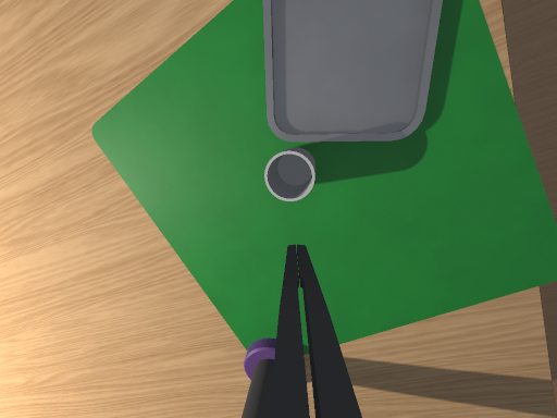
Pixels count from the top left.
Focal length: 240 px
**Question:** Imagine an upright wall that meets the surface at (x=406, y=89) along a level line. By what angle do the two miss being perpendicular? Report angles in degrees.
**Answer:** 0 deg.

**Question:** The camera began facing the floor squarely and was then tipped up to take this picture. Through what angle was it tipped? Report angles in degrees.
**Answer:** 21 deg.

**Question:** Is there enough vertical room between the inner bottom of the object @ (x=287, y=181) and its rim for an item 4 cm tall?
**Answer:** Yes.

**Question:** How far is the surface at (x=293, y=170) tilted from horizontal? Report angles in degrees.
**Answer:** 0 deg.

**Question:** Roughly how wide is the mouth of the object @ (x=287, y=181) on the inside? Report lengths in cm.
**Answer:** 4 cm.

